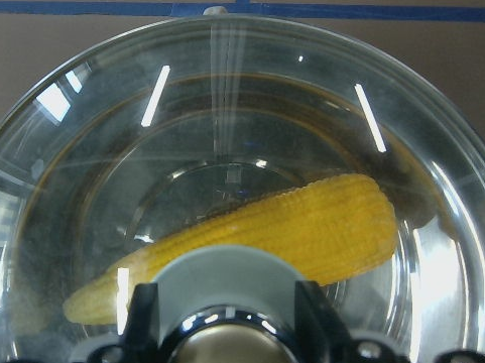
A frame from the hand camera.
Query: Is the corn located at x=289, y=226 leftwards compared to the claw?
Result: Nope
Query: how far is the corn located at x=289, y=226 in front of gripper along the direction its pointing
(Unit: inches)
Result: 2.8
